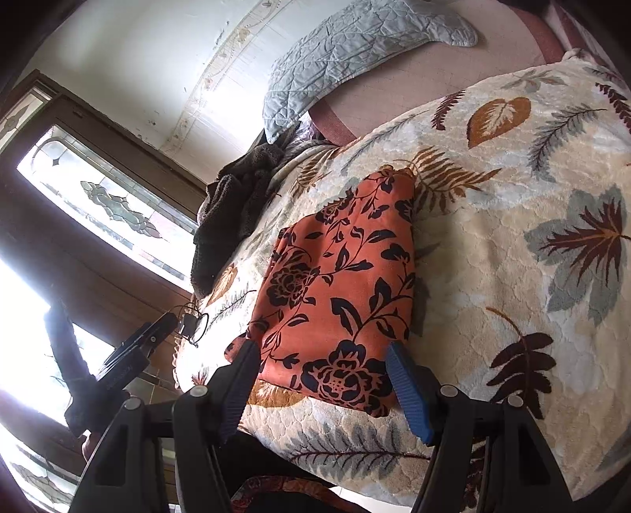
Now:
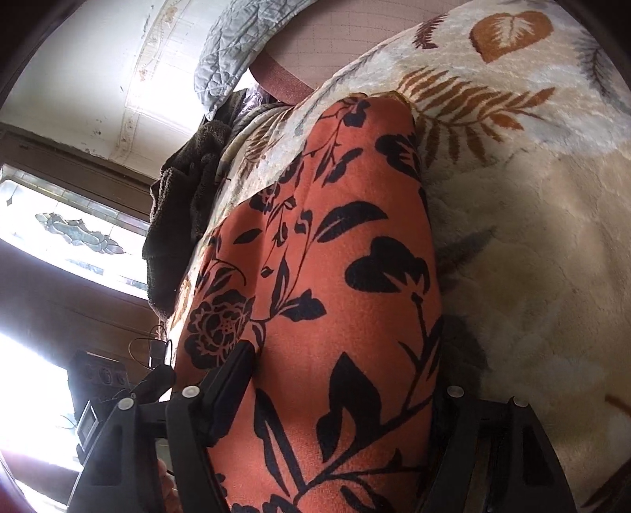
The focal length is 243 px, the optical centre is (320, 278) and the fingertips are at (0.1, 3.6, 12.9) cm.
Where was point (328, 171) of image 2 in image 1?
[371, 211]
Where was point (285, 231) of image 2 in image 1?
[341, 235]
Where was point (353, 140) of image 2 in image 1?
[385, 199]
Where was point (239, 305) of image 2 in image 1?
[306, 272]
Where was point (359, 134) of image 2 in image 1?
[388, 197]
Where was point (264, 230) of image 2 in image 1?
[325, 233]
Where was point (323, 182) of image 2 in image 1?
[369, 216]
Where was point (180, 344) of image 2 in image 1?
[262, 292]
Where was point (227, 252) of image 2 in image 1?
[300, 242]
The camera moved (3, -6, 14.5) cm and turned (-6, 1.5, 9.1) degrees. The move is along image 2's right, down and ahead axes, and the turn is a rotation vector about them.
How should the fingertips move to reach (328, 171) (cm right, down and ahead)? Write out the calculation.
Match in image 1: (371, 211)
Lens distortion: too large to triangulate
Estimated depth ≈ 11.7 cm
Right of the camera ≈ 0.4 cm
Down from the camera ≈ -5.5 cm
From the fingertips = (right, down, depth) - fingertips = (0.4, -5.5, 11.7) - (0.1, 3.6, 12.9) = (0.3, -9.1, -1.2) cm
Between the fingers? no
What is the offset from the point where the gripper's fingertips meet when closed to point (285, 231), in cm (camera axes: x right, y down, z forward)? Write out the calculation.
Match in image 1: (341, 235)
Lens distortion: small
Without the rotation = (341, 235) rotated by (6, -1.5, -9.1) degrees = (326, 206)
Disparity in x = 326 - 285 = 41 px
Pixels from centre = 326 - 320 = 6 px
Depth = (focal length * move right - pixels from centre * move ahead) / disparity = (243 * 3 - 6 * 14.5) / 41 = (729 - 87) / 41 = 642 / 41 = 15.7 cm
Right of the camera = (x - centre x) * depth / focal length = (285 - 320) * 15.7 / 243 = -2.3 cm
Down from the camera = (y - centre y) * depth / focal length = (231 - 278) * 15.7 / 243 = -3.0 cm
From the fingertips = (right, down, depth) - fingertips = (-2.3, -3.0, 15.7) - (0.1, 3.6, 12.9) = (-2.4, -6.6, 2.8) cm
Between the fingers? no
